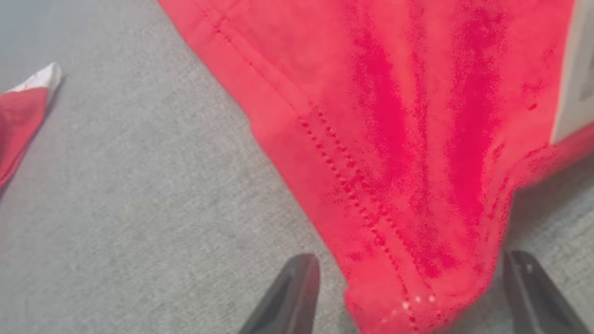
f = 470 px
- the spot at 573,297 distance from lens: 9.2 cm
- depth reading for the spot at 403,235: 11.0 cm
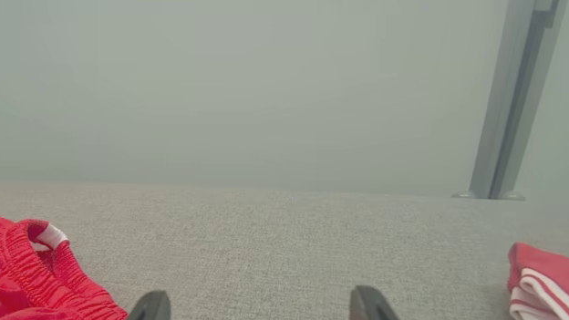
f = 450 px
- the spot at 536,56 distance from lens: 64.8 cm
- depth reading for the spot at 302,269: 30.4 cm
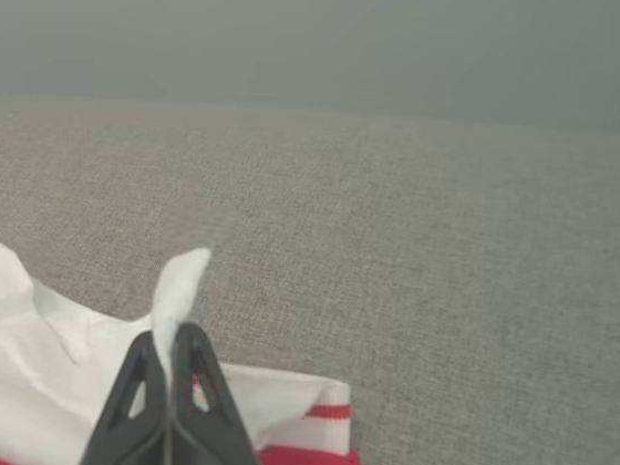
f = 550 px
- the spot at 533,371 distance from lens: 18.6 cm
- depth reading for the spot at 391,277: 21.0 cm
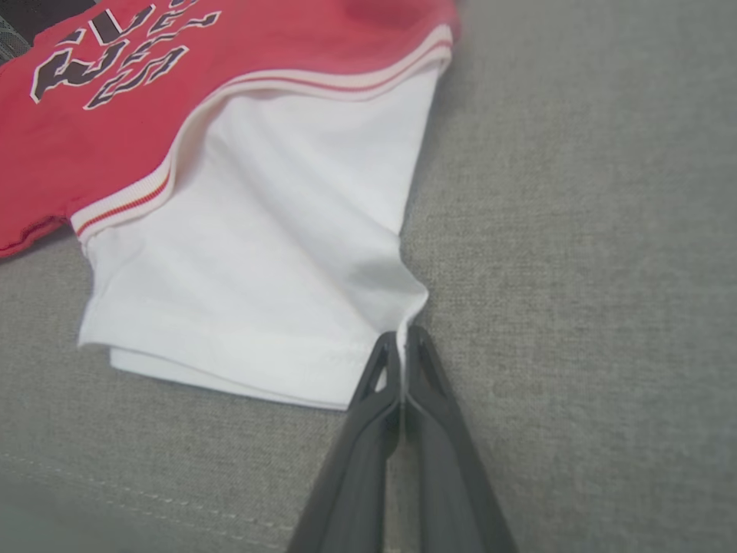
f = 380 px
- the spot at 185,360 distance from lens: 11.7 cm
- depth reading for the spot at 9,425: 14.8 cm
